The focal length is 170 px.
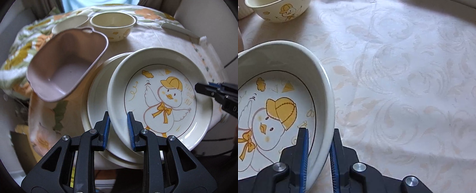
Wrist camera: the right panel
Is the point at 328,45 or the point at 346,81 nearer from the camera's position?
the point at 346,81

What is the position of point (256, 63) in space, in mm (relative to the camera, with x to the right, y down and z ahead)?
(-104, -35, 156)

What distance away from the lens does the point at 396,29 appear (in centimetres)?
23.1

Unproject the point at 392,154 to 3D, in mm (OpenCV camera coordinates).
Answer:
(39, 59, 169)

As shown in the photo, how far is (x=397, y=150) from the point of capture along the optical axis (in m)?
0.170

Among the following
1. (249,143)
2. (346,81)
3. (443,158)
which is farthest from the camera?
(346,81)

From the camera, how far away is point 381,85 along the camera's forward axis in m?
0.199

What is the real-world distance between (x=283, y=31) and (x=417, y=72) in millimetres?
206

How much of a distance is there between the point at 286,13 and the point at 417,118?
0.223 m

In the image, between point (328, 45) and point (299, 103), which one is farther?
point (328, 45)

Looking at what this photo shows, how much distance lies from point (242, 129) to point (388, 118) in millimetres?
154

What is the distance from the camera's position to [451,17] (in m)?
0.241

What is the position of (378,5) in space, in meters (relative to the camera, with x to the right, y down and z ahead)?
(0.042, -0.145, 0.252)

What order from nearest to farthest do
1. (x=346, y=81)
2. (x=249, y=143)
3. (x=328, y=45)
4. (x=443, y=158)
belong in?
(x=249, y=143)
(x=443, y=158)
(x=346, y=81)
(x=328, y=45)

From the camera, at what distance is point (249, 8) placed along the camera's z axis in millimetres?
250

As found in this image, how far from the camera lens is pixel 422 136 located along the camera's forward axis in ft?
0.574

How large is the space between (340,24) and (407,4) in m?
0.122

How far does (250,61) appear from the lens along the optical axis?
15.4 centimetres

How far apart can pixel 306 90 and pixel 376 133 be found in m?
0.085

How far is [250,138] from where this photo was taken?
14.0 cm

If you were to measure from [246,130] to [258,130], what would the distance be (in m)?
0.016

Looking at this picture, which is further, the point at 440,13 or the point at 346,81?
the point at 440,13

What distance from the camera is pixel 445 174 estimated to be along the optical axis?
158mm
